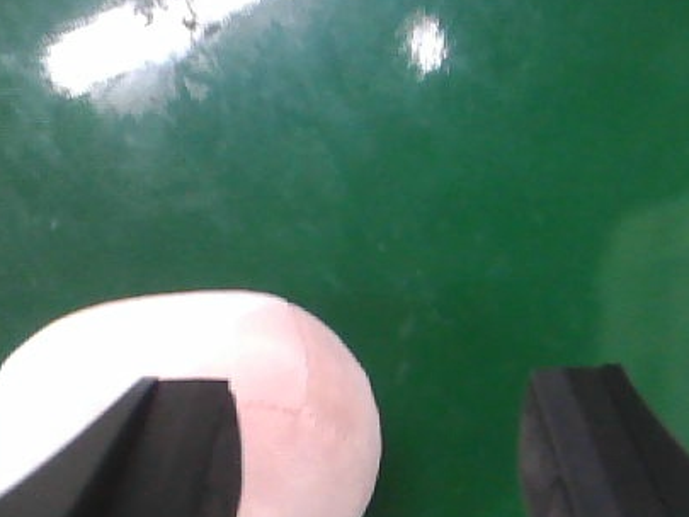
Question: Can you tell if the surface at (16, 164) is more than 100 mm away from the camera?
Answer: Yes

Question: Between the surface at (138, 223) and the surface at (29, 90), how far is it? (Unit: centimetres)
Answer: About 5.3 cm

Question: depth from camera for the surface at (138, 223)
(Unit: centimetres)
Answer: About 26.2 cm

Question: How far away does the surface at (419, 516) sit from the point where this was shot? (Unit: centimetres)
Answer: About 25.5 cm

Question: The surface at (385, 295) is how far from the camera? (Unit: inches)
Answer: About 10.2 in

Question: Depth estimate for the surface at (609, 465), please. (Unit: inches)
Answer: About 3.5 in

